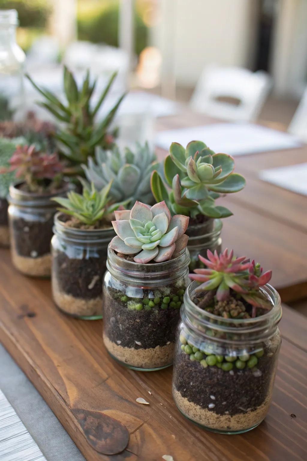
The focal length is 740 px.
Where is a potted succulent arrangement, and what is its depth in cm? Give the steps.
Pixel: (227, 344)
Endpoints: (221, 432), (232, 252)
Size in pixels = sqrt((232 - 221)^2 + (432 - 252)^2) = 180 px
Actual size ≈ 12.5 cm
Depth = focal length * actual size / size in pixels = 740 * 12.5 / 180 = 51.4 cm
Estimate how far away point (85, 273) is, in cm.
65.6
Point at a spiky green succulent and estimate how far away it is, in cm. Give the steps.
Pixel: (79, 117)
Endpoints: (66, 67), (89, 155)
Size in pixels = sqrt((89 - 66)^2 + (155 - 67)^2) = 91 px
Actual size ≈ 9.6 cm
Depth = focal length * actual size / size in pixels = 740 * 9.6 / 91 = 78.1 cm
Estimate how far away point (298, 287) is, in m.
0.737
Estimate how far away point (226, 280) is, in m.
0.503
